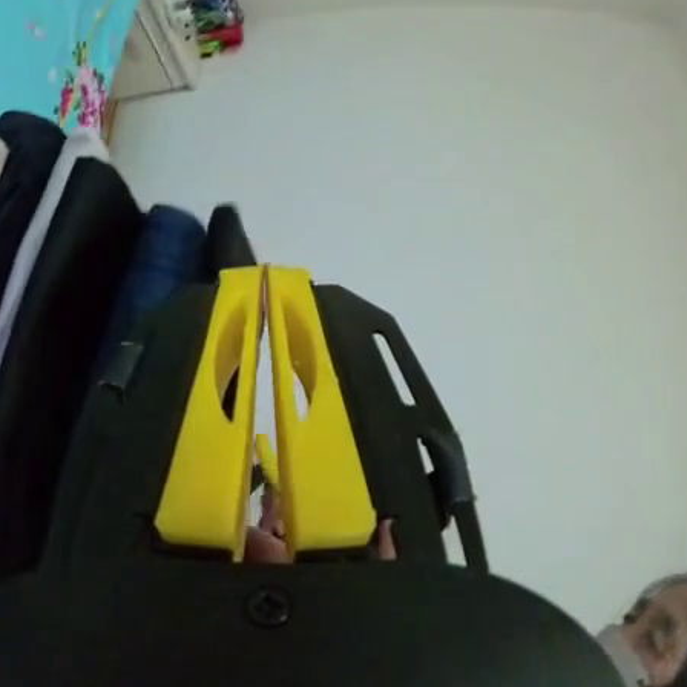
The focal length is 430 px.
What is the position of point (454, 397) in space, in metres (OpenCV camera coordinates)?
(0.316, 0.156, 1.219)

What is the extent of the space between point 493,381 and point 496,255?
0.39 meters

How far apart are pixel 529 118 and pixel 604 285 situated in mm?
673

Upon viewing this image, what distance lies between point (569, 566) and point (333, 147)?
1.52 m

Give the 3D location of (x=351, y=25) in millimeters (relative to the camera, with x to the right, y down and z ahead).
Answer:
(99, -1353, 1542)

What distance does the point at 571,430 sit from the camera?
3.850 ft

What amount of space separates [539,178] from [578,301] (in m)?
0.44

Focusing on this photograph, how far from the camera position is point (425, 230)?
4.379 feet

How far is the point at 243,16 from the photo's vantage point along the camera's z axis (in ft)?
4.94

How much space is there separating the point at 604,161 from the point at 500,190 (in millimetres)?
475

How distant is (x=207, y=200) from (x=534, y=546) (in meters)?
1.50

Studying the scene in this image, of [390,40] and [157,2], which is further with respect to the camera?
[390,40]

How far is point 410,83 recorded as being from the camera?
146.6 cm

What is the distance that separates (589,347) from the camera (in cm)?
121.9

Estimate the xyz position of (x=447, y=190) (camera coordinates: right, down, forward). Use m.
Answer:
(0.357, -0.489, 1.361)

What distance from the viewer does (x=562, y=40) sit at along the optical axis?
1514 mm

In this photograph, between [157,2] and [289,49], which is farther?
[289,49]

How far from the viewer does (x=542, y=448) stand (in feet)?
3.84

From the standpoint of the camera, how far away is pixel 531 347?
4.055 ft

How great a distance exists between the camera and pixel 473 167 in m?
1.38
